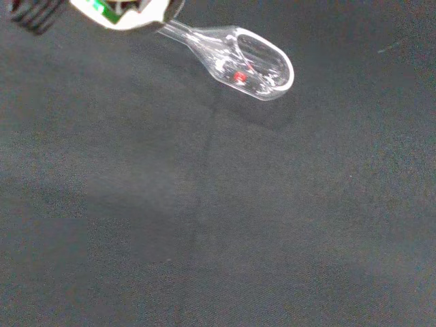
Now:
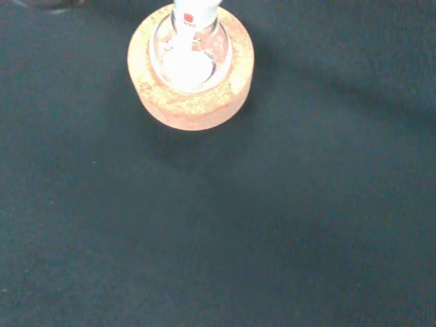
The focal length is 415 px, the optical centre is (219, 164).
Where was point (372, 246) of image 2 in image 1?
out of view
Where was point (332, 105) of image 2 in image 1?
out of view
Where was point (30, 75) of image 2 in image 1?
out of view
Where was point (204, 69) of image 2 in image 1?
out of view
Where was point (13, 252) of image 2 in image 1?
out of view
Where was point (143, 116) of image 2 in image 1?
out of view
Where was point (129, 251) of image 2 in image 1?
out of view
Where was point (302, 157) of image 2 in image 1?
out of view
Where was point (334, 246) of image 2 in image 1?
out of view
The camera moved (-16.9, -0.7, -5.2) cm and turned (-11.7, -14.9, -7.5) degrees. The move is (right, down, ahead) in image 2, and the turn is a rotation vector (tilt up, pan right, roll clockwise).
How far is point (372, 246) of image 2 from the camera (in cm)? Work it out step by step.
Match in image 1: out of view, so can't triangulate
Estimated depth ≈ 26.2 cm
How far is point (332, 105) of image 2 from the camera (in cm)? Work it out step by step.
Match in image 1: out of view, so can't triangulate
Estimated depth ≈ 28.6 cm
